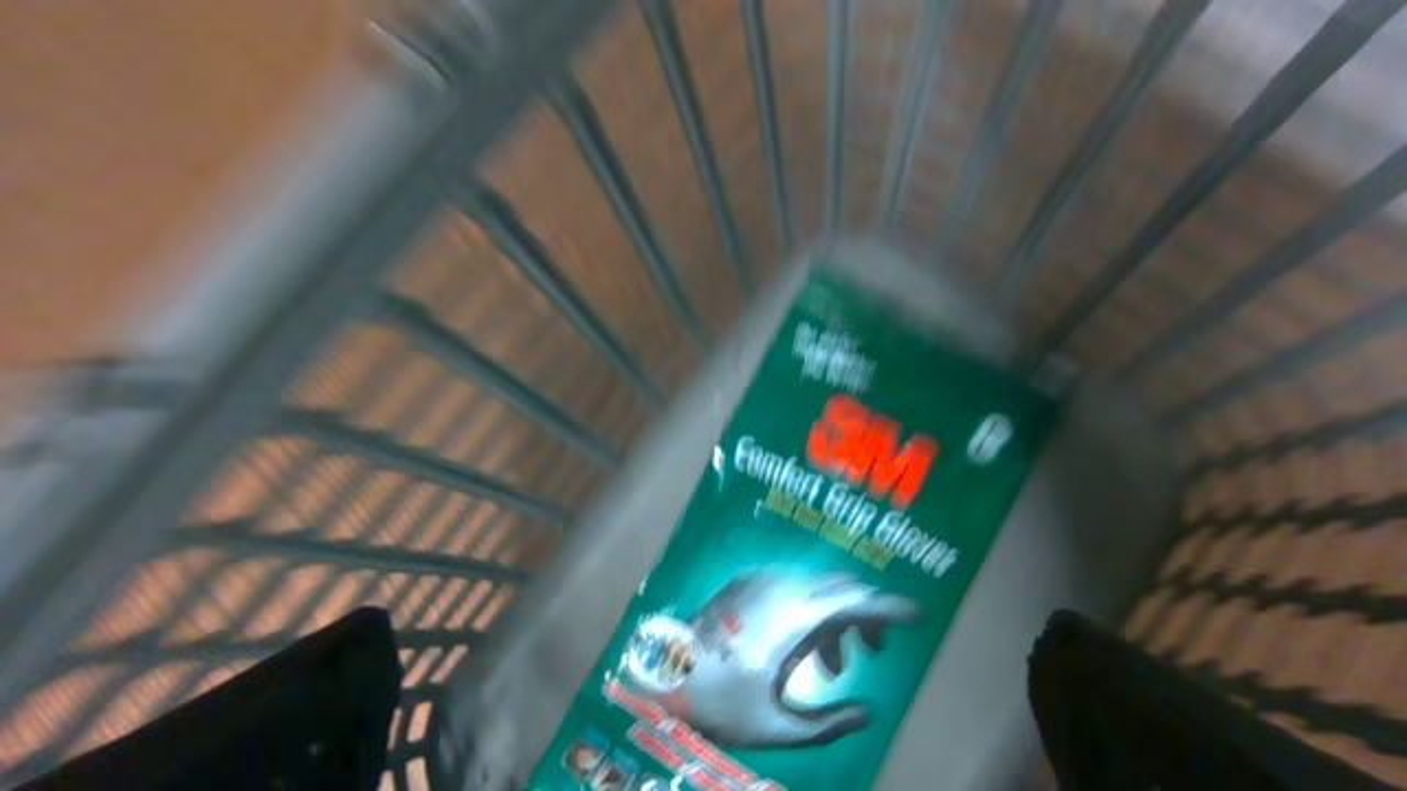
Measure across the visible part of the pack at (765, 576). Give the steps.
Physical size ~ 13.2 cm
Edge pixels: (678, 528), (926, 665)
Size in the image = sqrt((926 - 678)**2 + (665 - 528)**2) = 283 px
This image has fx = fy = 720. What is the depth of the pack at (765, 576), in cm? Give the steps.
Depth = focal length * physical size / size in the image = 720 * 13.2 / 283 = 33.6 cm
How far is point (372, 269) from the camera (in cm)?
16.8
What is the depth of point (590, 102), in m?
0.20
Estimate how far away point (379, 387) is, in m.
0.19
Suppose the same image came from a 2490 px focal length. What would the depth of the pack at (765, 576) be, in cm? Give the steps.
Depth = focal length * physical size / size in the image = 2490 * 13.2 / 283 = 116.1 cm
